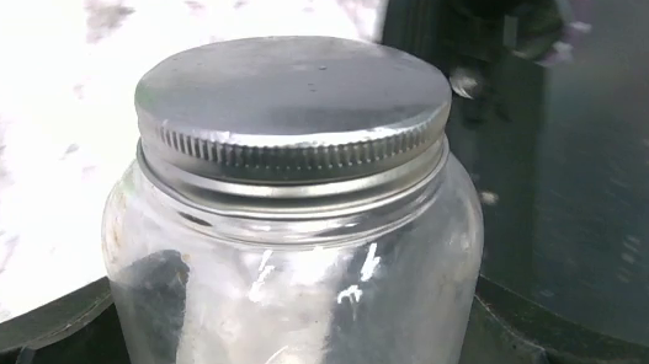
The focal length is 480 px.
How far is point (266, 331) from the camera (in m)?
0.070
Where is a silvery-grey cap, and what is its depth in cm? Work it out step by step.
Location: (299, 110)
Edge pixels: (137, 110), (448, 110)
Size in pixels = 448 - 137 = 311 px
True size ≈ 4.6 cm
Depth = focal length · true size / size in pixels = 480 · 4.6 / 311 = 7.1 cm
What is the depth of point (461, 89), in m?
0.394
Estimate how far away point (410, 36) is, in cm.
39.9
